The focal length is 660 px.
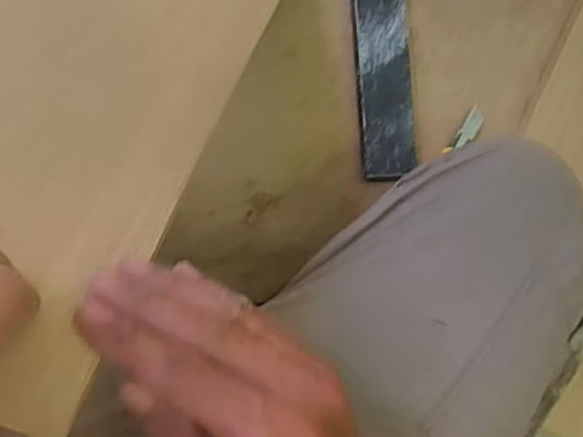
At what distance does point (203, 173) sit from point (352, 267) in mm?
261

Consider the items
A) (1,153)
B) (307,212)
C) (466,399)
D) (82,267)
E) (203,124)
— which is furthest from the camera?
(307,212)

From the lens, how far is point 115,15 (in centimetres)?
49.7

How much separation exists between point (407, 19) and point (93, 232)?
53.0 centimetres

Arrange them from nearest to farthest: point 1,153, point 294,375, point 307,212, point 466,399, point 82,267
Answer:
point 294,375 → point 82,267 → point 1,153 → point 466,399 → point 307,212

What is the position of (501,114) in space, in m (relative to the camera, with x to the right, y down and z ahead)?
(0.244, -0.121, 0.771)

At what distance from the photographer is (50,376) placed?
0.267m

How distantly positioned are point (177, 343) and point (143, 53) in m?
0.271

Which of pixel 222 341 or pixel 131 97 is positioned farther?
pixel 131 97

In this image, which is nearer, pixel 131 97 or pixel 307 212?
pixel 131 97

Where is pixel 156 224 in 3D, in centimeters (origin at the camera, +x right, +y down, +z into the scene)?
(-7.1, 0.3, 34.5)

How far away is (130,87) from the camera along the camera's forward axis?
440mm

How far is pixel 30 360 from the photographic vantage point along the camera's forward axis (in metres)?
0.269

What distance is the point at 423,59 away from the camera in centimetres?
75.7

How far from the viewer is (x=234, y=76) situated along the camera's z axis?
482 mm

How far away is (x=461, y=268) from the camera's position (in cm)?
49.7

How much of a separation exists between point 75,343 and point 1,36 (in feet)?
0.806

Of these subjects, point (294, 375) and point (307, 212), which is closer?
point (294, 375)

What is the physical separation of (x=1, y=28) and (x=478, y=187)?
368mm

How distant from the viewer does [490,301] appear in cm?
49.6

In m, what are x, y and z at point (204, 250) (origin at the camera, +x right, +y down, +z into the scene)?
(-0.093, 0.034, 0.703)

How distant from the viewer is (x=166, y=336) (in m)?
0.273

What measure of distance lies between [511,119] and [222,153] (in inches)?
13.32
